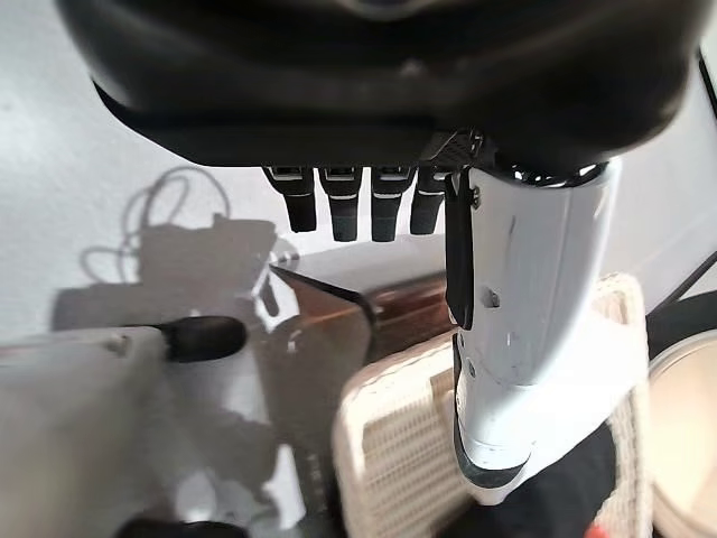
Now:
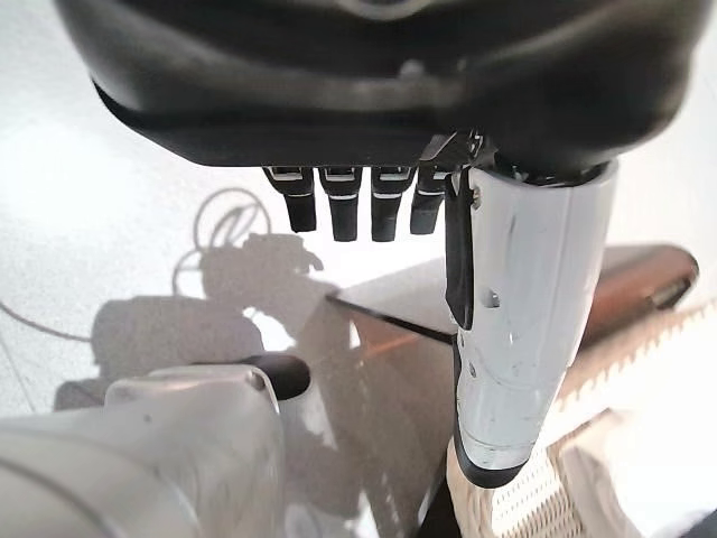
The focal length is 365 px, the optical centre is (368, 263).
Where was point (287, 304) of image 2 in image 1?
[228, 267]
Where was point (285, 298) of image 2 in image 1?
[227, 262]
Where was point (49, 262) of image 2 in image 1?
out of view
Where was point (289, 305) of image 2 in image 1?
[231, 269]
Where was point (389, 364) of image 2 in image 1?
[325, 335]
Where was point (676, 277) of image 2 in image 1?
hidden
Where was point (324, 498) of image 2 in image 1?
[248, 455]
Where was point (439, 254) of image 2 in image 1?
hidden
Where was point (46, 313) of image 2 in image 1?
out of view
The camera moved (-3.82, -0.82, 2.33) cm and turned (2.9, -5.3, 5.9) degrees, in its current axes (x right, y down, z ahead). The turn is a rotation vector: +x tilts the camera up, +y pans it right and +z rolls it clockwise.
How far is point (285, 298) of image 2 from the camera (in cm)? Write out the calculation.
In image 1: (227, 262)
Lens distortion: small
Corrected for the turn = (227, 262) rotated by (-2.9, 5.3, -5.9) degrees = (266, 293)
Disparity in x = 266 − 285 = -19 px
Pixels from centre = 266 − 368 = -102 px
Depth = (focal length × move right − pixels from centre × move ahead) / disparity = (365 × (-3.82) − (-102) × 2.33) / (-19) = (-1394.3 − (-237.66)) / (-19) = -1156.64 / (-19) = 60.9 cm
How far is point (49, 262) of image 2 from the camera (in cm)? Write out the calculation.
In image 1: out of view, so can't triangulate
Depth by eye ≈ 53.6 cm
